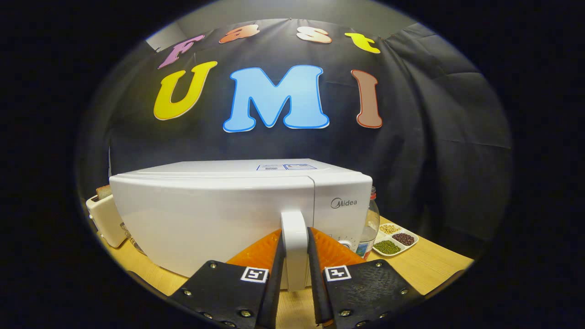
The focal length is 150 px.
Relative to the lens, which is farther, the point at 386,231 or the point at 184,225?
the point at 386,231

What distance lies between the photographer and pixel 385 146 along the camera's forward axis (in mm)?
520

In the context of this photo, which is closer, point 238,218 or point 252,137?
point 238,218

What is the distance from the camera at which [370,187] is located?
5.94 inches

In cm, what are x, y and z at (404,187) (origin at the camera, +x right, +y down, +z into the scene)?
(48.4, 8.7, 54.0)

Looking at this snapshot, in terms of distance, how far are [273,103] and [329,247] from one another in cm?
46.6

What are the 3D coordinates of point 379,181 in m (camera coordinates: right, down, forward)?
(0.337, 0.049, 0.541)

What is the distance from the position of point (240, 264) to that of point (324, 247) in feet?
0.208

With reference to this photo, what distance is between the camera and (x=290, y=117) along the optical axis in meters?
0.443

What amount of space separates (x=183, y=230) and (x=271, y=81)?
52.8cm

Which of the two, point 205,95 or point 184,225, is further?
point 205,95

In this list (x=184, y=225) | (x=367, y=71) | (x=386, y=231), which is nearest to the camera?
(x=184, y=225)

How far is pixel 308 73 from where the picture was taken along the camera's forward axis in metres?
0.431

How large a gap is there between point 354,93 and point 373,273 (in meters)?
0.599

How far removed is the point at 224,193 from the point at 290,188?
63 millimetres

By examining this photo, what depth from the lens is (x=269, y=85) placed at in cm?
42.2

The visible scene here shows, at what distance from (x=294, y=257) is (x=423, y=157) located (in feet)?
2.385

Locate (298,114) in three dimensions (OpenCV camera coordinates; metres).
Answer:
(0.005, -0.204, 0.444)

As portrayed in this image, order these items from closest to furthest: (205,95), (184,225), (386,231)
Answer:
(184,225) < (386,231) < (205,95)

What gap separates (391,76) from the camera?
480 mm

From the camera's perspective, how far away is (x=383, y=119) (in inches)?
19.82

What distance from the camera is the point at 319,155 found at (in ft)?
1.570

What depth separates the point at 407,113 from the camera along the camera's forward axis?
49.9 centimetres
